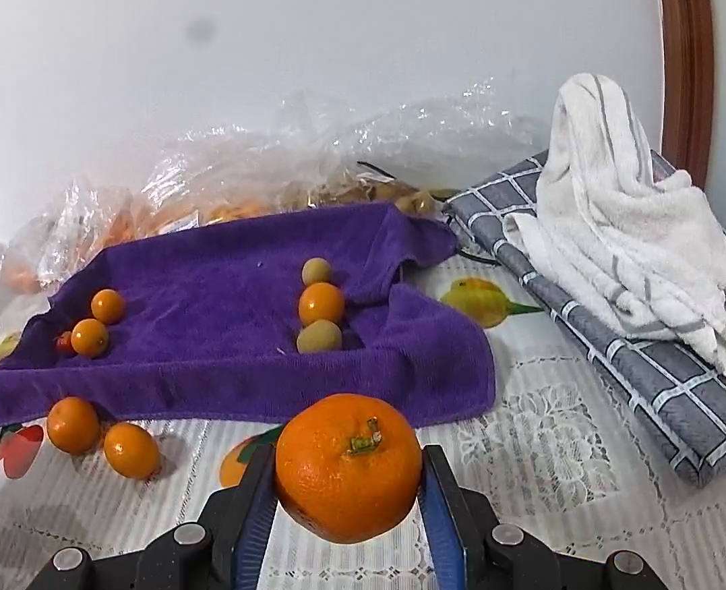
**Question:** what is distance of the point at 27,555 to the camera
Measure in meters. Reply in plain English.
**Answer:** In camera coordinates, the point at 27,555 has a depth of 0.148 meters.

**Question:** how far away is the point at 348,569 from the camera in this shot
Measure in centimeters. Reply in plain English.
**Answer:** The point at 348,569 lies at roughly 15.0 centimeters from the camera.

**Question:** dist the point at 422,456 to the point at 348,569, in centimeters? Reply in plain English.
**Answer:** The distance separating the point at 422,456 and the point at 348,569 is roughly 8.9 centimeters.

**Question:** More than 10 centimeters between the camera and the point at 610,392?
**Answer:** yes

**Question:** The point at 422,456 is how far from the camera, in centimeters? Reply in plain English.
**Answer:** Seen from the camera, the point at 422,456 lies at a depth of 10.5 centimeters.

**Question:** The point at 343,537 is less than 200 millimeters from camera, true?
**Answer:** yes

